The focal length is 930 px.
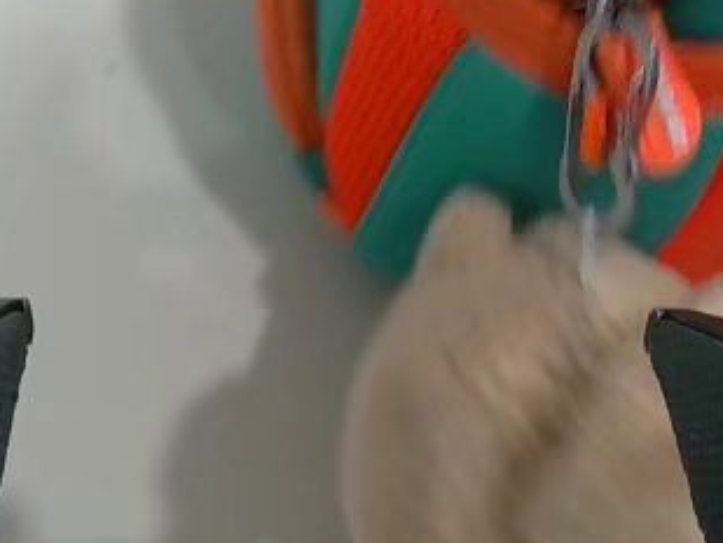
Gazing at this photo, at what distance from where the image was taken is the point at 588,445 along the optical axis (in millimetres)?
124

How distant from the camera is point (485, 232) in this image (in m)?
0.147

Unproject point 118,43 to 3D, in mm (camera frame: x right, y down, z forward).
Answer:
(-63, -59, 235)

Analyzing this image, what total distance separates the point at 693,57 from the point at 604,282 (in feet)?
0.113

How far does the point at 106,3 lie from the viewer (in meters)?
0.239

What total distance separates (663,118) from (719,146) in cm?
2.0

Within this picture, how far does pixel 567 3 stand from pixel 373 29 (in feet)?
0.113

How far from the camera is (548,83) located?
13.9cm

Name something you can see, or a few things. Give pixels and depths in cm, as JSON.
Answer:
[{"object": "plush toy", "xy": [536, 457], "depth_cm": 12.7}]

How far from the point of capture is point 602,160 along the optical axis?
139 millimetres

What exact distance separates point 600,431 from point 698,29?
2.32 inches

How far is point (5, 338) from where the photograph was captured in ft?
0.315

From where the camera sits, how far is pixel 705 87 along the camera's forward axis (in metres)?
0.138

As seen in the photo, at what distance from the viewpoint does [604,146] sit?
0.451 ft

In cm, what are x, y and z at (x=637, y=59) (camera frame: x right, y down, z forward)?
(3.8, -2.9, 13.1)
